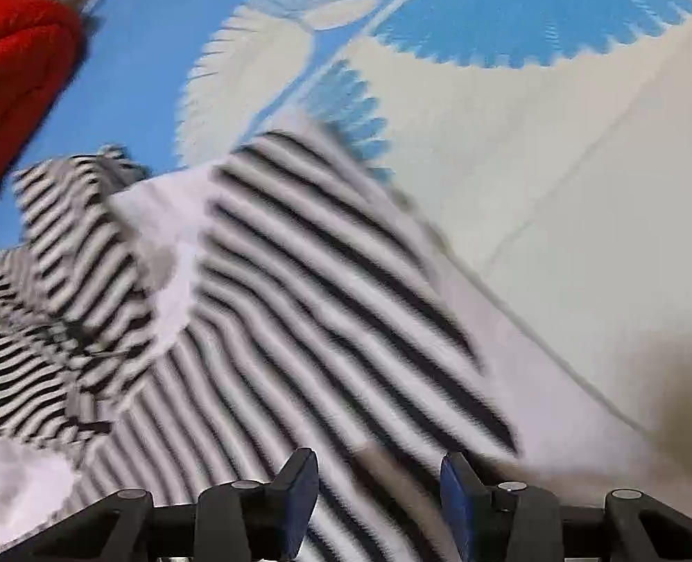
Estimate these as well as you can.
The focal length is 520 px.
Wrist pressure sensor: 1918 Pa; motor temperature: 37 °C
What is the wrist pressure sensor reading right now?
The wrist pressure sensor reads 1918 Pa.
Which sits further from the lens, the striped garment @ column 301, row 305 or pixel column 127, row 332?
pixel column 127, row 332
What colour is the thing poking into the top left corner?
The thing in the top left corner is red.
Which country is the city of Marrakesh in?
Morocco
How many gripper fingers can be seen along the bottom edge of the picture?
Two
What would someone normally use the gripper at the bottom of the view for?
Grasping and holding objects
